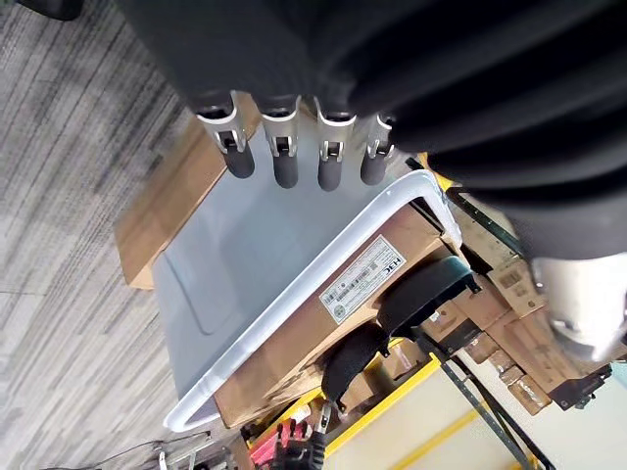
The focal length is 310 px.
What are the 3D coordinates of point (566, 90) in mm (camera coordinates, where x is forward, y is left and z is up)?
(43, -34, 22)

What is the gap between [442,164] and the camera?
0.084 m

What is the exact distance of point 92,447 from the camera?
4.714 ft

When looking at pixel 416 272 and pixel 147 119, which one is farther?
pixel 147 119

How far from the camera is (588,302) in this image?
101mm

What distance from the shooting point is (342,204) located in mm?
430

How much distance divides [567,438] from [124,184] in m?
2.848

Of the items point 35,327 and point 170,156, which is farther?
point 35,327

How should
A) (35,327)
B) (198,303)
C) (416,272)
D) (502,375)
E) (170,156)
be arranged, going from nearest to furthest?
1. (416,272)
2. (198,303)
3. (170,156)
4. (35,327)
5. (502,375)

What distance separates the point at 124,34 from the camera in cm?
49.4

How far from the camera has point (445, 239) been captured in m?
0.379

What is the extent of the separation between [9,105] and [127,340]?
784 mm

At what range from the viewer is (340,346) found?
0.459m

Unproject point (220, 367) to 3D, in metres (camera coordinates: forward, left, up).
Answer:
(0.462, 0.151, -0.176)

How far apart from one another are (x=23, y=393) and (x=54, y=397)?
0.109m

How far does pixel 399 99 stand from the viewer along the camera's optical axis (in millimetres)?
64

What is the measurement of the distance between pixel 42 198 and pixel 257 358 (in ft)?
1.790

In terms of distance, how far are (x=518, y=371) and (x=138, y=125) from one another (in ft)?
7.415

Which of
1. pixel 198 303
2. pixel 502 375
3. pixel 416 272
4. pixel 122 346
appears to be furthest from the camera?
pixel 502 375

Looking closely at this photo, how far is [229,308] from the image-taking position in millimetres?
499

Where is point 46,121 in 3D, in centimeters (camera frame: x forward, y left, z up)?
(52.2, 46.9, 22.1)

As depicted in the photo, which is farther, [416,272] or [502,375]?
[502,375]

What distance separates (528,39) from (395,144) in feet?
0.134
